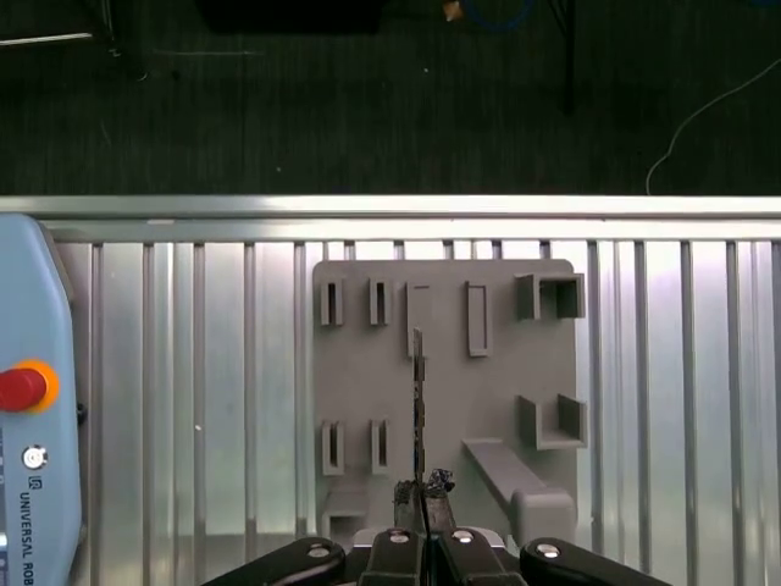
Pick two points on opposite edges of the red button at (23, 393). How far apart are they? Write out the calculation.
Physical size ≈ 2.7 cm
Opposite edges: (23, 369), (23, 410)
Size in the image = 410 - 369 = 41 px
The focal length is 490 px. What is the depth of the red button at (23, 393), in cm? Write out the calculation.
Depth = focal length × physical size / size in the image = 490 × 2.7 / 41 = 32.3 cm
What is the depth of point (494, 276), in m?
0.382
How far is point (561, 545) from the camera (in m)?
0.109
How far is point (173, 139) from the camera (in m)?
1.163
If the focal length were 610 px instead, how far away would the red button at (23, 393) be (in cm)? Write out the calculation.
Depth = focal length × physical size / size in the image = 610 × 2.7 / 41 = 40.2 cm
